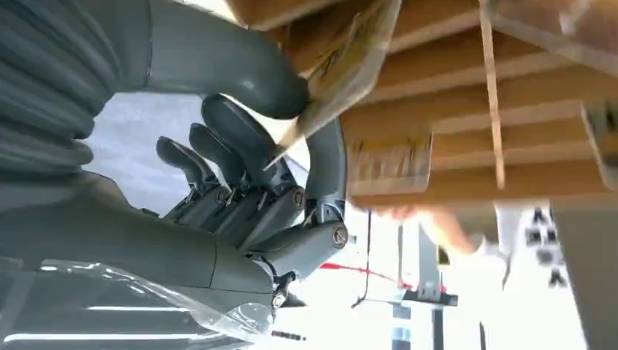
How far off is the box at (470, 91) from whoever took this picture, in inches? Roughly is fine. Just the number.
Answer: 6
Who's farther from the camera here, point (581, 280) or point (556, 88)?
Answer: point (581, 280)
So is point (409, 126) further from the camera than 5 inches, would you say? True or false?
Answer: true
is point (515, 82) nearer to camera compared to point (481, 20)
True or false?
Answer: false
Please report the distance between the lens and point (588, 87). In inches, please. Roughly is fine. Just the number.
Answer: 5
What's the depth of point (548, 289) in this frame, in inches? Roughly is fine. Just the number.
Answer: 29
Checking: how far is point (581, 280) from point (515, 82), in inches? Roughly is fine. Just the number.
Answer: 7
